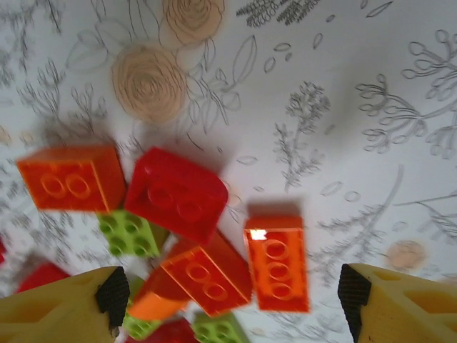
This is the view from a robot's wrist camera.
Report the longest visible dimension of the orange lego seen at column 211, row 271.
5.2 cm.

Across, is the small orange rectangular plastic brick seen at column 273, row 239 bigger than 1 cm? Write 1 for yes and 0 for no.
1

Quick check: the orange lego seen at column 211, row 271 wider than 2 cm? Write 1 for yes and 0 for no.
1

